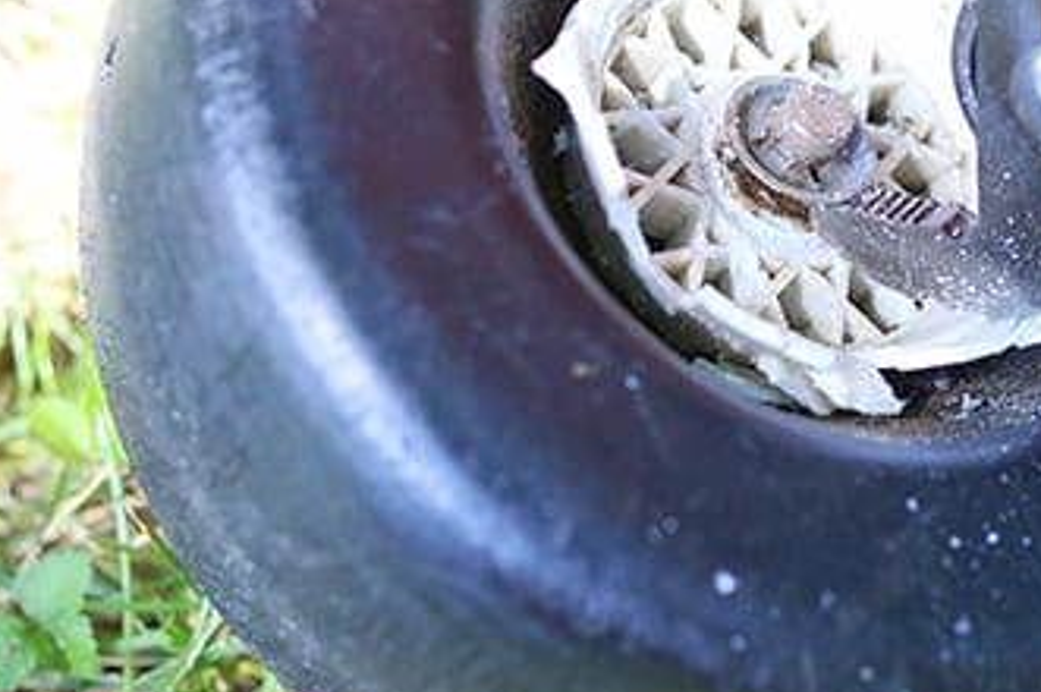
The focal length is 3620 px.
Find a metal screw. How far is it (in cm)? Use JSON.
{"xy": [800, 139], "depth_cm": 47.9}
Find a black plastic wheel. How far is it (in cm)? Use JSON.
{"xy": [529, 391], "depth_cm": 42.5}
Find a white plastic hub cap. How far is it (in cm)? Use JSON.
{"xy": [800, 61], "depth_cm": 50.0}
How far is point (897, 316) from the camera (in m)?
0.486
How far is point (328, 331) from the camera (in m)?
0.420
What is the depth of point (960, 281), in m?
0.478
